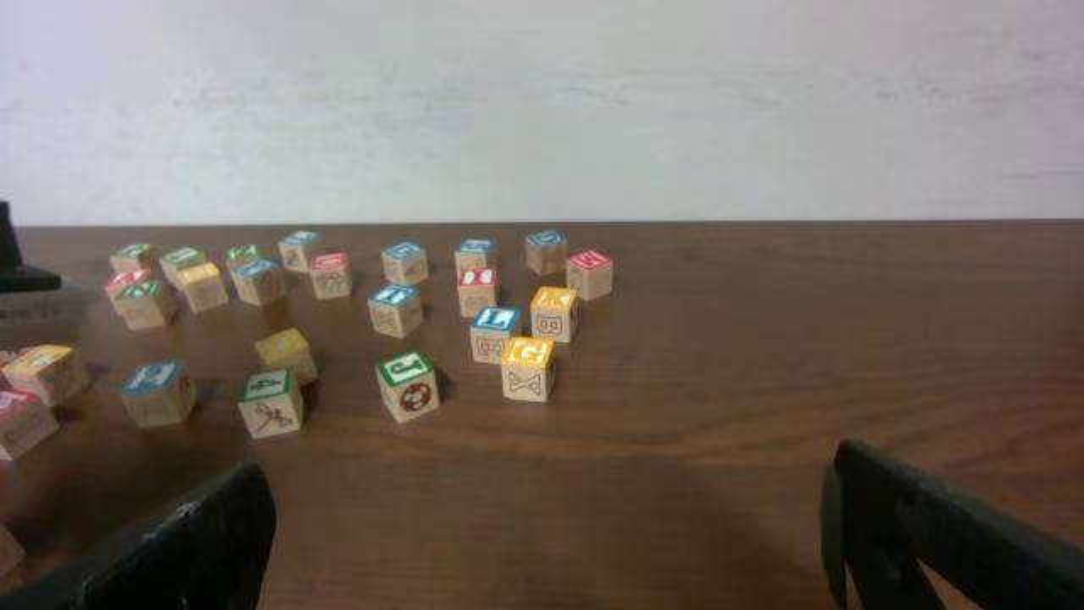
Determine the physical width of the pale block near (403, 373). roughly 3.5 centimeters
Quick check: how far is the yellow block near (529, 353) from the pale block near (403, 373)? roughly 8.0 centimeters
